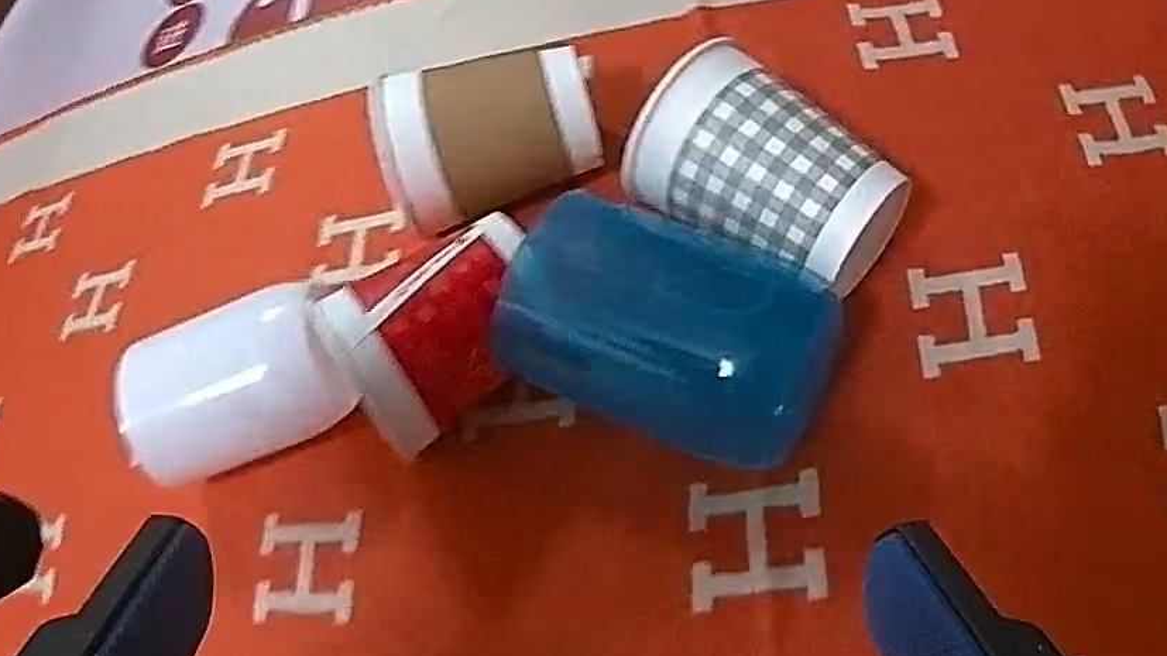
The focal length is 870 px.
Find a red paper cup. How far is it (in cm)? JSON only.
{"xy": [402, 329], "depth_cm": 29.4}
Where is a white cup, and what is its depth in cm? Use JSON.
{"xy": [230, 387], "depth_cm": 32.3}
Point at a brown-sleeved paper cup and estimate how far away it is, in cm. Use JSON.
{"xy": [473, 138], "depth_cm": 34.3}
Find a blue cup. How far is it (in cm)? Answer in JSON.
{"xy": [685, 335], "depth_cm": 26.9}
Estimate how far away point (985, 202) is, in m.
0.313
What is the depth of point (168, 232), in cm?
46.1
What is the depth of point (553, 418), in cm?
32.9
